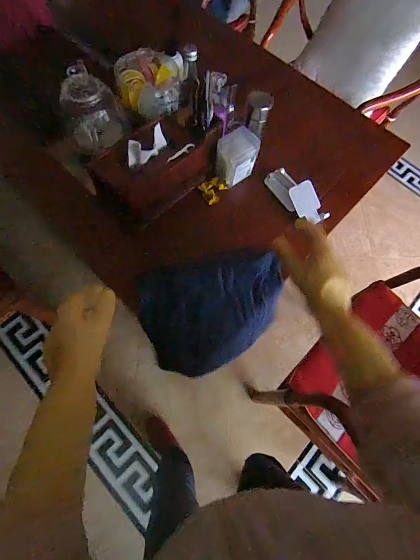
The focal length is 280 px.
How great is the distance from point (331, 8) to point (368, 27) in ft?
0.613

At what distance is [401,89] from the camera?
1.147m

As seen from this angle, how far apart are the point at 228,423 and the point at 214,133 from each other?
1.092 m

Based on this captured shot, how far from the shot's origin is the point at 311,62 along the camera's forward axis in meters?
1.290

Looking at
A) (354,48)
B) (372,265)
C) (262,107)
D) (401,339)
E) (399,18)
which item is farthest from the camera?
(372,265)

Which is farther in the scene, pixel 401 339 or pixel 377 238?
pixel 377 238

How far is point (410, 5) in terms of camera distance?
102.9cm

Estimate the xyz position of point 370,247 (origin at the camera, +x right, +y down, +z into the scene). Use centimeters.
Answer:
(95.1, -19.1, 168.5)

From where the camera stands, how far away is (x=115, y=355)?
3.732 feet

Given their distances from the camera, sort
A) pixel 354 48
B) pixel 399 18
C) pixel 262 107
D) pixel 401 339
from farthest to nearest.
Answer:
pixel 354 48 > pixel 399 18 > pixel 401 339 > pixel 262 107

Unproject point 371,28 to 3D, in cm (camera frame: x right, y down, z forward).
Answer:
(62.7, -97.9, 110.3)

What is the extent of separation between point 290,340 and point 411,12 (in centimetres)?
130.3

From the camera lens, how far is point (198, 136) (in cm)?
62.5

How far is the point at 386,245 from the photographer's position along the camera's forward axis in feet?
5.590

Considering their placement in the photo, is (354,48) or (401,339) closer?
(401,339)

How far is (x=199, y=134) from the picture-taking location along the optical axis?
2.045ft

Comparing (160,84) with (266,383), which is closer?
(160,84)

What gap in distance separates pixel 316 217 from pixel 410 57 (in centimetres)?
99.9

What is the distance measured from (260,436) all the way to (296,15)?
180.1 centimetres

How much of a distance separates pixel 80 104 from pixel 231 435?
1223mm

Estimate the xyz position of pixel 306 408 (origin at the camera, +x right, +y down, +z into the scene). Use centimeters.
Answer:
(27.4, 36.7, 80.8)

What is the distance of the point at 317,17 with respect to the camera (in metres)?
1.207

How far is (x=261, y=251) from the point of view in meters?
0.850
